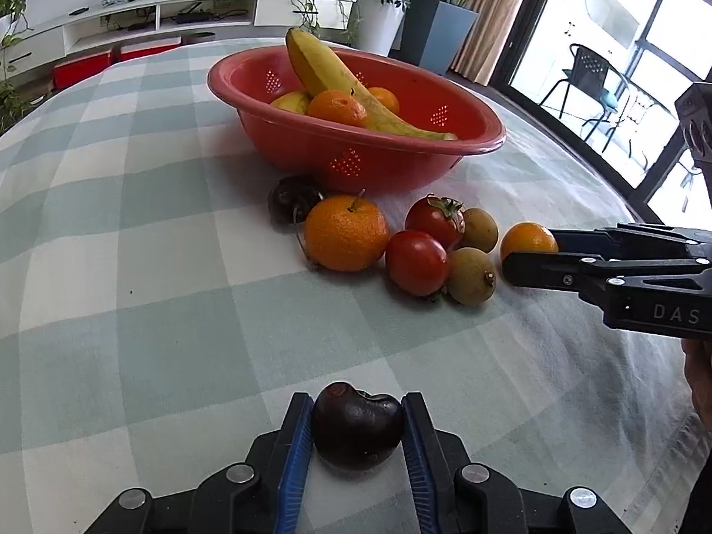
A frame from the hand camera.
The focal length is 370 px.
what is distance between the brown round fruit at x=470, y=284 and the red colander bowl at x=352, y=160 A string stretched from the brown round fruit at x=470, y=284 to the red colander bowl at x=352, y=160 would measure 8.7 centimeters.
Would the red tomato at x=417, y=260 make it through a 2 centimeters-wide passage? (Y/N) N.
